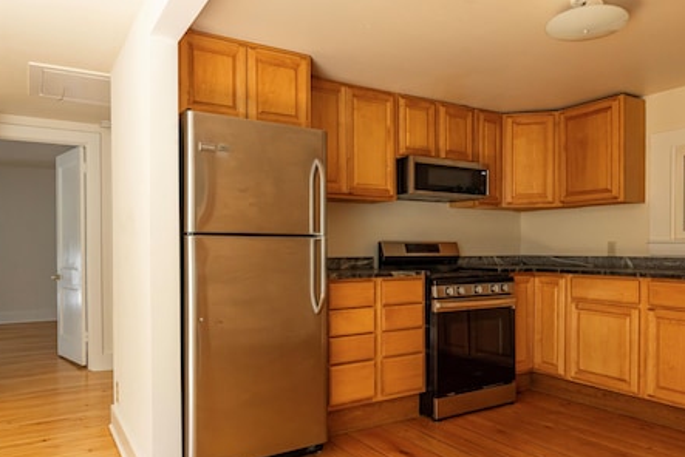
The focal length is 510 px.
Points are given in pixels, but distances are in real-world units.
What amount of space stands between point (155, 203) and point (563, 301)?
2.84m

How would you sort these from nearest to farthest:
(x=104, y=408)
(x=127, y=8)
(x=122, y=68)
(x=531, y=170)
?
(x=127, y=8) < (x=122, y=68) < (x=104, y=408) < (x=531, y=170)

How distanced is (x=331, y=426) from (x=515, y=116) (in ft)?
9.32

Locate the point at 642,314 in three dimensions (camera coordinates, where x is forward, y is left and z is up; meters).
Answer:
(3.11, -1.87, -0.54)

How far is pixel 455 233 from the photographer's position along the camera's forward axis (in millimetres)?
4289

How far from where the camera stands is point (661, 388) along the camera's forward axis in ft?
9.86

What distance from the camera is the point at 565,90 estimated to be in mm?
3631

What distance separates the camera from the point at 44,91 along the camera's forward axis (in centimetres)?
345

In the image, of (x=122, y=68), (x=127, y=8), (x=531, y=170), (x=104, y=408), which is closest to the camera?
(x=127, y=8)

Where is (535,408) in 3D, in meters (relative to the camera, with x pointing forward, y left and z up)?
(3.42, -1.33, -1.25)

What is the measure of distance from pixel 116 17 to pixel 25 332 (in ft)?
18.1

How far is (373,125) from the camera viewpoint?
11.5 ft

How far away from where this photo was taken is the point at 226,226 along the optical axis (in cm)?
236

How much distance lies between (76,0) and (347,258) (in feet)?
7.31

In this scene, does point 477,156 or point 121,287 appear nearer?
point 121,287

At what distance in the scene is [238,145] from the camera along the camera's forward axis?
240cm

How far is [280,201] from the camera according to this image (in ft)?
8.21

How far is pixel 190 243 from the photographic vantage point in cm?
227

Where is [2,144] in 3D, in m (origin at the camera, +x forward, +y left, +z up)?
(5.85, 3.87, 0.95)

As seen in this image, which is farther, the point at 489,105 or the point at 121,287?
the point at 489,105

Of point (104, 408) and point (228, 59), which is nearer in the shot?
point (228, 59)

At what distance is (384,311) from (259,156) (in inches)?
49.6

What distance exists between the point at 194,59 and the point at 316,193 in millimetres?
903
